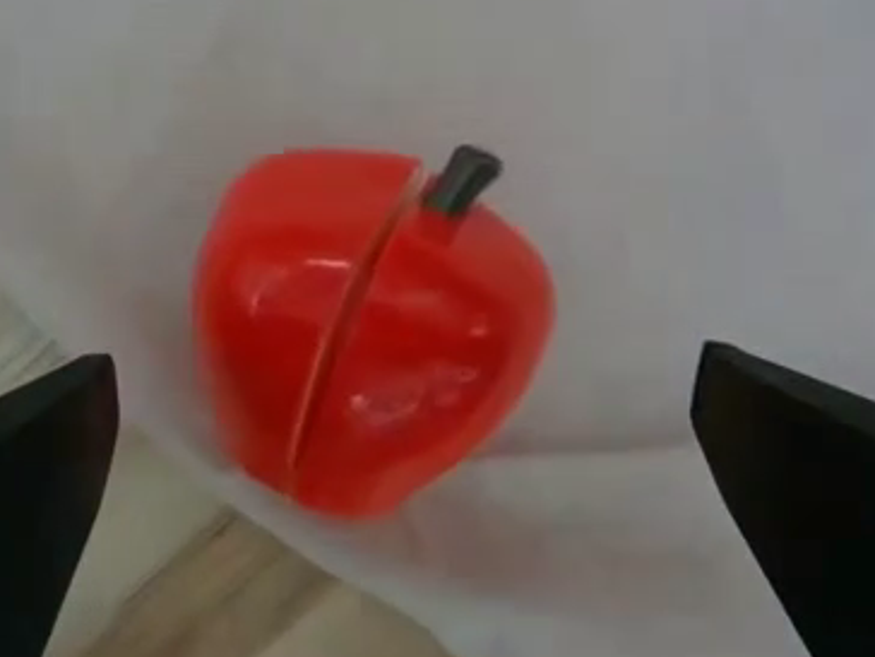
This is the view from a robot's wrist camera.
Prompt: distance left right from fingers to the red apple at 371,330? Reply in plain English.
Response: The left-right offset of the red apple at 371,330 with respect to the end effector is 0.4 cm to the left.

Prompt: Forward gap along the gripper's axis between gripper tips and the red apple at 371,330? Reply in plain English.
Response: The red apple at 371,330 lies ahead of the gripper tips, along the gripper axis, by 1.2 cm.

